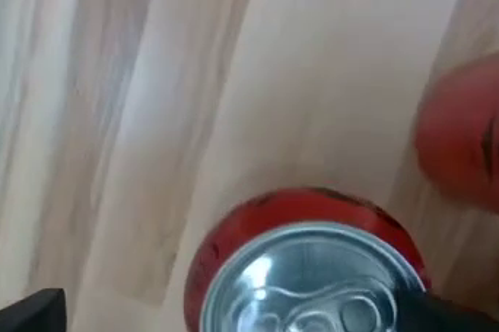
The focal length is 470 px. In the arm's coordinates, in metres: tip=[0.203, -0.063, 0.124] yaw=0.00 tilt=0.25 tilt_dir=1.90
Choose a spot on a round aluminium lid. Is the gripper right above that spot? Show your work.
Round aluminium lid: pixel (310, 325)
Where the gripper would land: (231, 297)
Offset right in the picture ≈ 0.021 m
Offset up in the picture ≈ -0.007 m
Picture right, in the arm's axes = (cos(yaw), sin(yaw)) = (cos(0.00), sin(0.00)) = (1.000, 0.000)
Picture up, in the arm's axes = (-sin(yaw), cos(yaw)) = (0.000, 1.000)
Move = offset right × picture right + offset up × picture up = 0.021 × (1.000, 0.000) + (-0.007) × (0.000, 1.000) = (0.021, -0.007) m
Target = tip + move = (0.203, -0.063) + (0.021, -0.007) = (0.224, -0.070) m
Distance to move = √(0.021² + (-0.007)²) = 0.022 m
Lined up (within 0.02 m)? 0.022 ≥ 0.02, so no
